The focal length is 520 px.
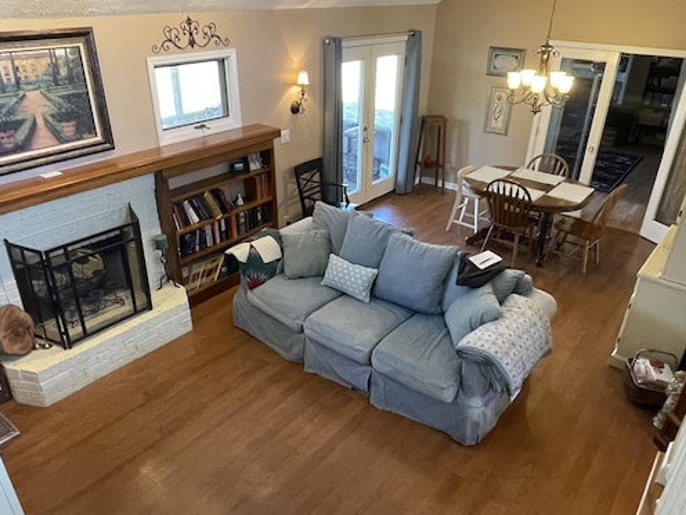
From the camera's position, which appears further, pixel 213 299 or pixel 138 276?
pixel 213 299

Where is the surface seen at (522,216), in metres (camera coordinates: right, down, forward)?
(1.73, -0.39, 5.08)

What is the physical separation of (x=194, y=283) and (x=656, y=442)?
3676 millimetres

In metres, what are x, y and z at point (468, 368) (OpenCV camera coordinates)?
(0.74, 0.66, 3.08)

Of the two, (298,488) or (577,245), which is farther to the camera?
(577,245)

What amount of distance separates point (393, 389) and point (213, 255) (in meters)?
2.31

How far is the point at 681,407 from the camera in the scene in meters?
2.60

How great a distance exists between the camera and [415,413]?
11.0 ft

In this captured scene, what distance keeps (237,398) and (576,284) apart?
134 inches

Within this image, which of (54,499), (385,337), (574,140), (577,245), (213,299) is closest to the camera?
(54,499)

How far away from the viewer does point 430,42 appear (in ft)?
22.6

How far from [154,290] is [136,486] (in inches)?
70.0

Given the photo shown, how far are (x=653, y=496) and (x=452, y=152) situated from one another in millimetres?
5352

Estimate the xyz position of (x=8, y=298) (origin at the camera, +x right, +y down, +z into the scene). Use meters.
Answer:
(-2.28, 0.28, 3.49)

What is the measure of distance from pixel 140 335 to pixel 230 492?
1.57 metres

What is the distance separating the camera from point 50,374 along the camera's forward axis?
3432 mm

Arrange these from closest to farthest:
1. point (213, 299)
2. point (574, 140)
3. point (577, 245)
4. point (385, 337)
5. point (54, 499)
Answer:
point (54, 499) < point (385, 337) < point (213, 299) < point (577, 245) < point (574, 140)

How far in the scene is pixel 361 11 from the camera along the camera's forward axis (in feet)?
19.0

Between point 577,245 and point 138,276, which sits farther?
point 577,245

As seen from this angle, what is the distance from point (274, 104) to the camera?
17.1 feet

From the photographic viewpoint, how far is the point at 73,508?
276 cm

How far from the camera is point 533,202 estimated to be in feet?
16.3

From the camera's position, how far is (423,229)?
6187mm
